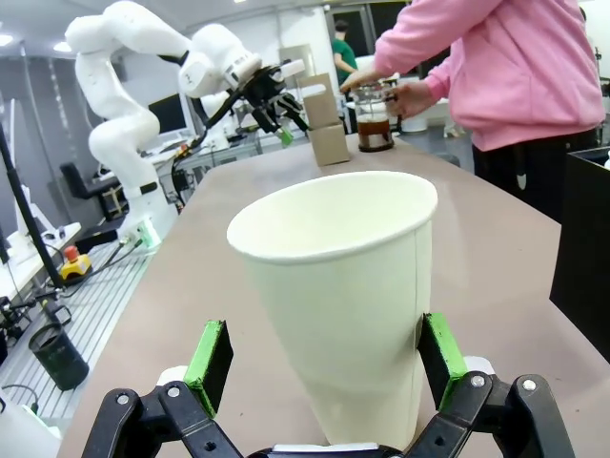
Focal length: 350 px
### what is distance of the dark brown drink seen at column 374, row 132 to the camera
About 82.8 cm

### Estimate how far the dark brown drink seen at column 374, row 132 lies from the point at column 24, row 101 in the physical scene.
About 434.3 cm

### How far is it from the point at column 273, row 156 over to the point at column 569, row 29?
About 89.3 cm

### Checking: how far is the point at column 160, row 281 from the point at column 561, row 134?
About 69.9 cm

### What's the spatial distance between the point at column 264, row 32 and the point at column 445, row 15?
About 630.3 cm

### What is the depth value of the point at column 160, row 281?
About 47.8 cm

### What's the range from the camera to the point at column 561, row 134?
About 46.7 cm

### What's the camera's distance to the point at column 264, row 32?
About 569.4 cm

